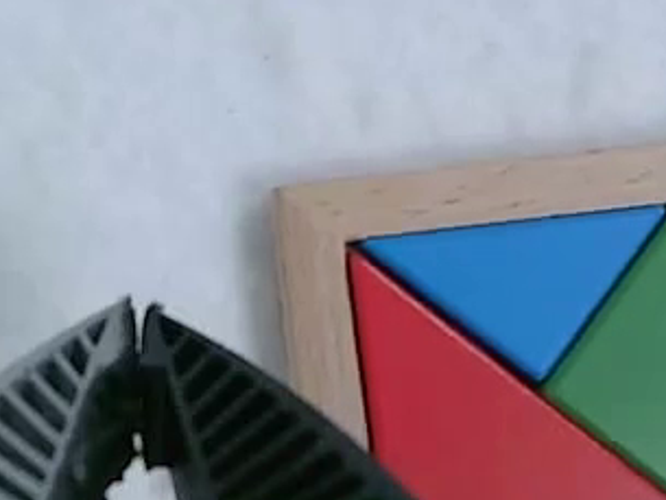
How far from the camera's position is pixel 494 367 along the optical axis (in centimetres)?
15.3

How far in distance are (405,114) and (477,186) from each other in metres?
0.018

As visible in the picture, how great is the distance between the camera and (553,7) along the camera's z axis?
6.56 inches

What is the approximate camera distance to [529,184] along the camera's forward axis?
0.156 metres

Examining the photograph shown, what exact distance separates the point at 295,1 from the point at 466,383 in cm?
6.6

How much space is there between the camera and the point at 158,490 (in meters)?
0.154

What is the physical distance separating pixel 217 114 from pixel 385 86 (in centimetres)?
2.8

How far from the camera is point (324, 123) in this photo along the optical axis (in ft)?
0.527

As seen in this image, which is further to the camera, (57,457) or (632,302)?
(632,302)

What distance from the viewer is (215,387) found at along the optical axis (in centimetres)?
10.9

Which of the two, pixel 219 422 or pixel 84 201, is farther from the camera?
pixel 84 201

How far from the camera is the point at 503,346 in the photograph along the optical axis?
0.153m

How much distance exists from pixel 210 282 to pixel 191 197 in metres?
0.014

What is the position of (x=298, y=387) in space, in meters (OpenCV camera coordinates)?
(-0.005, 0.021, 0.151)

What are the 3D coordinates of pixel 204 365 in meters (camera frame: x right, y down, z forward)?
(-0.015, 0.013, 0.112)

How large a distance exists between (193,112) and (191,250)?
0.074ft

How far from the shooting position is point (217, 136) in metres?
0.159

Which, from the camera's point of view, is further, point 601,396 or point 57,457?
point 601,396

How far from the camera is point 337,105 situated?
6.35 inches

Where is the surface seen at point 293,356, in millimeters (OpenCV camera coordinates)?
(-6, 16, 152)
